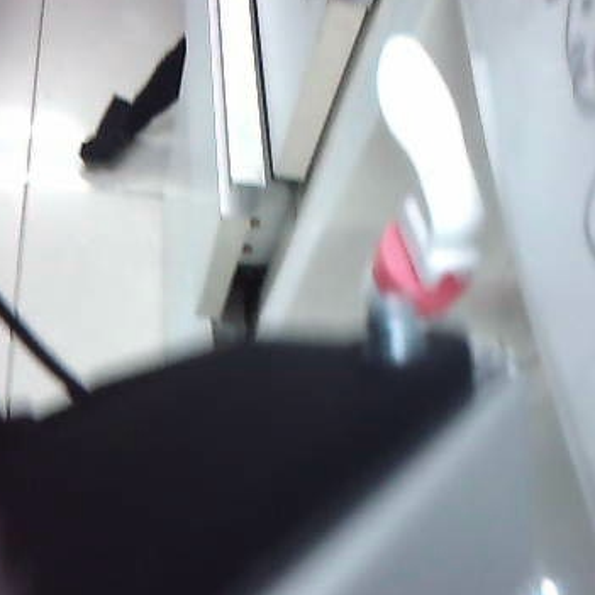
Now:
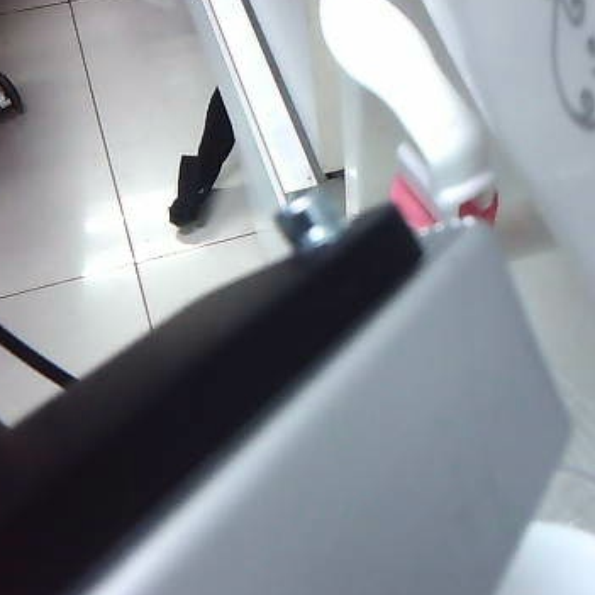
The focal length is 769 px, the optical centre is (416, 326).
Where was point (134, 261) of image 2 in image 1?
[26, 181]
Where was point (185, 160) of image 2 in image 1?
[117, 102]
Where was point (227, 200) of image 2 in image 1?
[146, 155]
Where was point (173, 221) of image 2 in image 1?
[82, 155]
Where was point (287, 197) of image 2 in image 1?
[231, 188]
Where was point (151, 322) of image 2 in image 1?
[21, 247]
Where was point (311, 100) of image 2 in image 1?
[289, 106]
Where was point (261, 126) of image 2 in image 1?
[228, 108]
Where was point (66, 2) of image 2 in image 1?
out of view
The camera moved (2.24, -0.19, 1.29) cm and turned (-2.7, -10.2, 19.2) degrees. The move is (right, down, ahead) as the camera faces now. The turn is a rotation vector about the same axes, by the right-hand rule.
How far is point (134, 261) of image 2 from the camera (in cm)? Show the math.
In image 1: (26, 181)
Lens distortion: small
Corrected for the turn = (26, 181) rotated by (2.7, 10.2, -19.2) degrees = (152, 262)
Parallax in x = 152 − 134 = 18 px
Pixels from centre = 152 − 416 = -264 px
Depth = (focal length × move right − pixels from centre × move ahead) / parallax = (769 × 2.24 − (-264) × 1.29) / 18 = (1722.56 − (-340.56)) / 18 = 2063.12 / 18 = 114.6 cm
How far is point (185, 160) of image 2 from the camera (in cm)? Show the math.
In image 1: (117, 102)
Lens distortion: small
Corrected for the turn = (117, 102) rotated by (2.7, 10.2, -19.2) degrees = (202, 161)
Parallax in x = 202 − 185 = 17 px
Pixels from centre = 202 − 416 = -214 px
Depth = (focal length × move right − pixels from centre × move ahead) / parallax = (769 × 2.24 − (-214) × 1.29) / 17 = (1722.56 − (-276.06)) / 17 = 1998.62 / 17 = 117.6 cm
